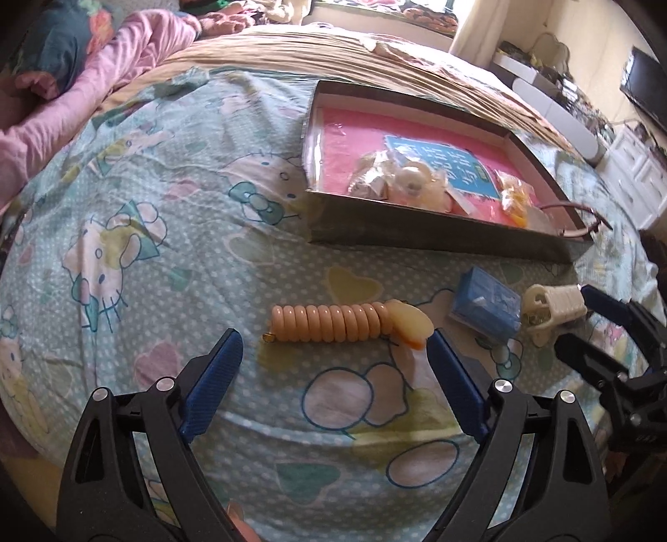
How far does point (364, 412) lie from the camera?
10.6 centimetres

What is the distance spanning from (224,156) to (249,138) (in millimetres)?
34

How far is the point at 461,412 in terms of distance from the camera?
71mm

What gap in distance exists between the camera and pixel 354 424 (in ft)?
0.336

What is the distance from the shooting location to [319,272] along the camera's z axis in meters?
0.147

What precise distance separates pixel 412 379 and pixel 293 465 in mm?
72

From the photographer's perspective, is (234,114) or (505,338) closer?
(505,338)

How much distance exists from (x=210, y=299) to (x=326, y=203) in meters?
0.080

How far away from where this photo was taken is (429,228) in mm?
146

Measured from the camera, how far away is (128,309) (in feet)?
0.372

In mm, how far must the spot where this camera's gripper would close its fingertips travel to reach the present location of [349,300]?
20

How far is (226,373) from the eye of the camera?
9.5 centimetres

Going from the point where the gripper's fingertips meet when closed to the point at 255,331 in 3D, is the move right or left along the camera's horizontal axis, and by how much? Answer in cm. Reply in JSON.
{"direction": "left", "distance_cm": 3.8}

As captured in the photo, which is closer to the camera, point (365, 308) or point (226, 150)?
point (365, 308)

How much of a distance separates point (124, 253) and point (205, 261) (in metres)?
0.064

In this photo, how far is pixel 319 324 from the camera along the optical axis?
114 millimetres

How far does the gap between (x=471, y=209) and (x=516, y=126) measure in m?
0.515

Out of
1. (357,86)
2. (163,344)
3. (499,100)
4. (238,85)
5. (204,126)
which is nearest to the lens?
(163,344)

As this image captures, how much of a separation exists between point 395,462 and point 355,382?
0.047m

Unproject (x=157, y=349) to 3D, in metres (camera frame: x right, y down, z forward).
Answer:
(-0.091, 0.044, 0.106)

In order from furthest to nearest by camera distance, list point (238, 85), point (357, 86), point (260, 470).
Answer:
point (238, 85) → point (357, 86) → point (260, 470)

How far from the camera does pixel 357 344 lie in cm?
12.4

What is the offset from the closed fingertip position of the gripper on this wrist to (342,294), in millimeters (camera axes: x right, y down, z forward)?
(5, -19, 10)

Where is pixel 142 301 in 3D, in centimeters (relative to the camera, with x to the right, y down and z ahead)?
(-11.0, 2.0, 11.8)

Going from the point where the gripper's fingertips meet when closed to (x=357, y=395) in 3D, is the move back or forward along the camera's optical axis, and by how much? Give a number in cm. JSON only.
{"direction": "back", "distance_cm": 2.1}

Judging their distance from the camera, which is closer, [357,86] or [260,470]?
[260,470]

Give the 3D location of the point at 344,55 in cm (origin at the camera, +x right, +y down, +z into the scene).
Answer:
(3.0, -57.3, 52.5)
